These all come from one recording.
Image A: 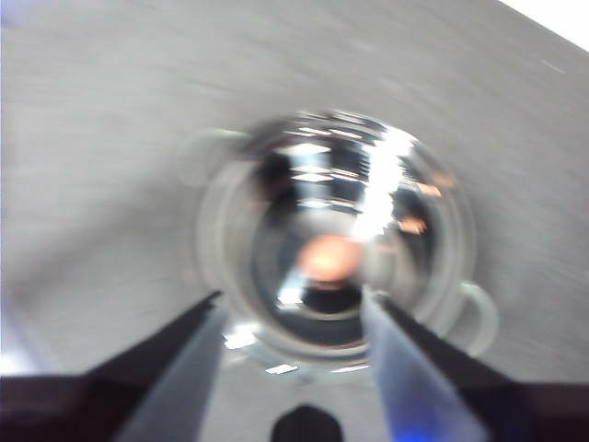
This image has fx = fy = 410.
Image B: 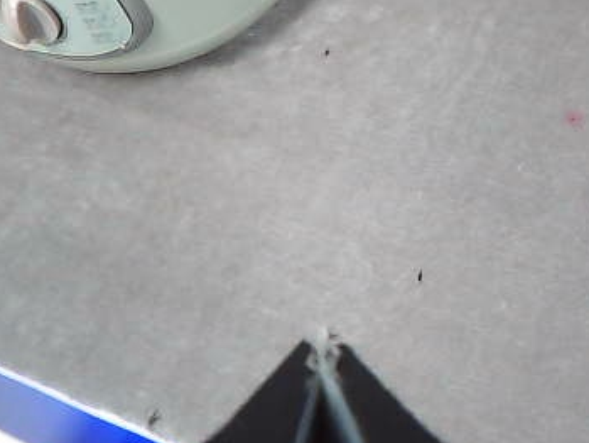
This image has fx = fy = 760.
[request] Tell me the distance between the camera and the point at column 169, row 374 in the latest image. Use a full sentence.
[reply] The point at column 169, row 374 in the latest image is at a depth of 416 mm.
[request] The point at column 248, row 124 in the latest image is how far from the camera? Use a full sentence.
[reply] The distance from the camera to the point at column 248, row 124 in the latest image is 473 mm.
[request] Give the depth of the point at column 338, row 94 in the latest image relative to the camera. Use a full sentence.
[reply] The camera sees the point at column 338, row 94 in the latest image at a depth of 471 mm.
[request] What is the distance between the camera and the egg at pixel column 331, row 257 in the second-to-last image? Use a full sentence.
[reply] The range from the camera to the egg at pixel column 331, row 257 in the second-to-last image is 406 mm.
